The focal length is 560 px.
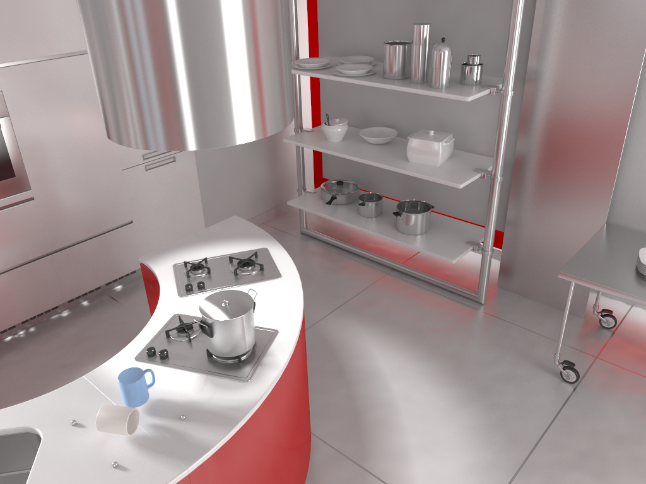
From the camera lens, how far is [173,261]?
265 centimetres

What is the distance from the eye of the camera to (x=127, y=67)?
5.20ft

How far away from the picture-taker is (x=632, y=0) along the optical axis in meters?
2.79

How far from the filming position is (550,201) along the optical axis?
11.4ft

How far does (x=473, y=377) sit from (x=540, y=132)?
4.93 ft

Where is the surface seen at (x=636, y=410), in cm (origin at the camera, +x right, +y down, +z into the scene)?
(163, 88, 290)

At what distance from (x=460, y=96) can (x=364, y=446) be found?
1902 mm

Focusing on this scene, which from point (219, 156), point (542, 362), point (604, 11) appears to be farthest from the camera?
point (219, 156)

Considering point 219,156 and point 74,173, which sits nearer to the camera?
point 74,173

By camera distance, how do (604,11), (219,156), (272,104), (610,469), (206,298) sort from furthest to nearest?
(219,156)
(604,11)
(610,469)
(206,298)
(272,104)

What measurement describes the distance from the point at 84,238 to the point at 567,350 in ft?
10.4

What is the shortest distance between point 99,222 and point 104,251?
0.22 meters

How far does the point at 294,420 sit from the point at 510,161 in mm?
2302

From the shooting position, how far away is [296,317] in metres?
2.22

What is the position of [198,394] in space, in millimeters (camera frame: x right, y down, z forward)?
(-413, 507, 1854)

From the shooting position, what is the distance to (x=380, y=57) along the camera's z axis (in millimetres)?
3986

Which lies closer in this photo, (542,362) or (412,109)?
(542,362)

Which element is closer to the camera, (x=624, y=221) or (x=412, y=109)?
(x=624, y=221)

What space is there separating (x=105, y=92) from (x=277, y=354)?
104 cm

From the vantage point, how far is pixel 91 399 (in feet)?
6.06

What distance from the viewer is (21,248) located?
346 cm

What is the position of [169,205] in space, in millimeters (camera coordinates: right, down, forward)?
(-1152, -277, 4195)

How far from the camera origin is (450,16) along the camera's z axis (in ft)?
11.6
